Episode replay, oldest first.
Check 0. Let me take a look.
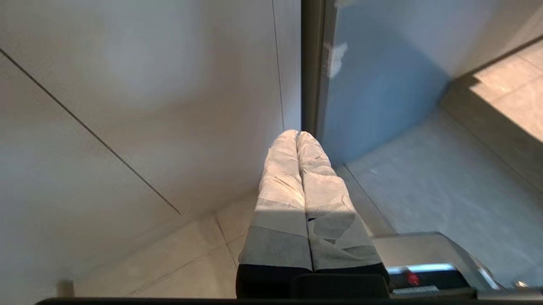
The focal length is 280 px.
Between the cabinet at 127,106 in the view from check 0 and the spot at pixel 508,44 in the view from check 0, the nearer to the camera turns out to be the cabinet at 127,106 in the view from check 0.
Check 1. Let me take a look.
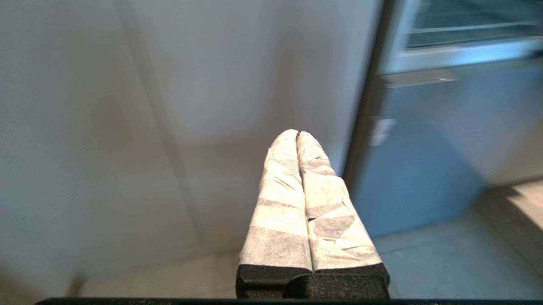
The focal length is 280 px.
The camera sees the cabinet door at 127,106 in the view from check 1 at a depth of 63.9 centimeters.
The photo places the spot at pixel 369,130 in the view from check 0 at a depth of 108.2 centimeters.
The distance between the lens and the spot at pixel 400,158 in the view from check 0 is 123.3 centimeters.
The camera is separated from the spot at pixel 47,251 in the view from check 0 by 84.0 centimeters.
